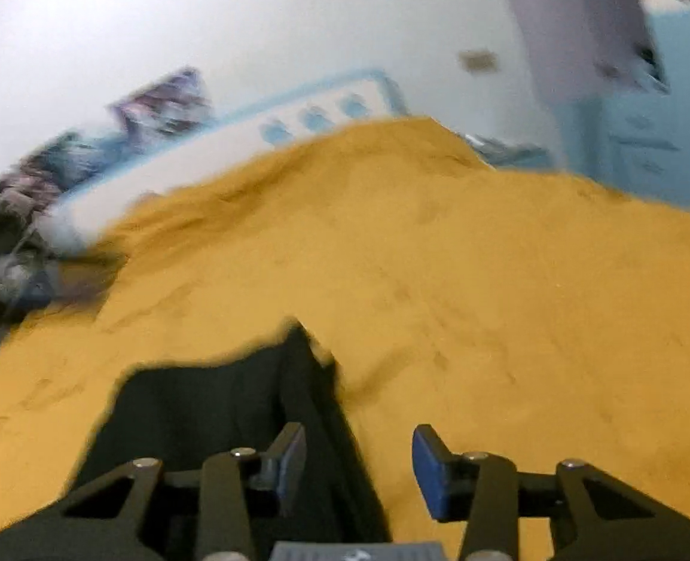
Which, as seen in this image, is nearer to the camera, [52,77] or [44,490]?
[44,490]

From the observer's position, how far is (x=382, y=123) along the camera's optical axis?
173.3 centimetres

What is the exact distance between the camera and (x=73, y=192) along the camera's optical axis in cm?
186.6

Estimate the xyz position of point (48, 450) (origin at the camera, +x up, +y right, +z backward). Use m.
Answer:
(-0.213, -0.399, -0.473)

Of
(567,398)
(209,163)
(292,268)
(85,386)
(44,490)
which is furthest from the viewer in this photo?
(209,163)

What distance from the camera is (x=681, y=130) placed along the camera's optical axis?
47.65 inches

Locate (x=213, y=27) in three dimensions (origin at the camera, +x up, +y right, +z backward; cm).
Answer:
(114.9, -58.8, -173.5)

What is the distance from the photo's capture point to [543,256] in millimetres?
492

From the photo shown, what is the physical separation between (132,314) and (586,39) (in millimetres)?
1953

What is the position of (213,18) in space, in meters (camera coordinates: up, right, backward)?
(1.194, -0.593, -1.723)

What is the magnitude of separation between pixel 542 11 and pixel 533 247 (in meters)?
1.54

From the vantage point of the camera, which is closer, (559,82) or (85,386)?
(85,386)

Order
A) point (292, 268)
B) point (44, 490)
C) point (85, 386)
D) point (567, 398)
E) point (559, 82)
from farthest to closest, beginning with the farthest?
point (559, 82) → point (292, 268) → point (85, 386) → point (44, 490) → point (567, 398)

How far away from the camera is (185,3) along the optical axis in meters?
1.68

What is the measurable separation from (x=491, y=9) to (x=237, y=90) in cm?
124.1

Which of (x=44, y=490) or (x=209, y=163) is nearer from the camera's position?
(x=44, y=490)

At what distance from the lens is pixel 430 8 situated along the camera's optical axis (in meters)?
1.78

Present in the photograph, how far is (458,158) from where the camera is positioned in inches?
56.61

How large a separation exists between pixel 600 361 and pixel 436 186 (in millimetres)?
824

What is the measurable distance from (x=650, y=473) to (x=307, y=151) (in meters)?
1.64

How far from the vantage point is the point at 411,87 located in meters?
1.89

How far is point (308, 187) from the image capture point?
153.7cm

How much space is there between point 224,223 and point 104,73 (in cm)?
107.1
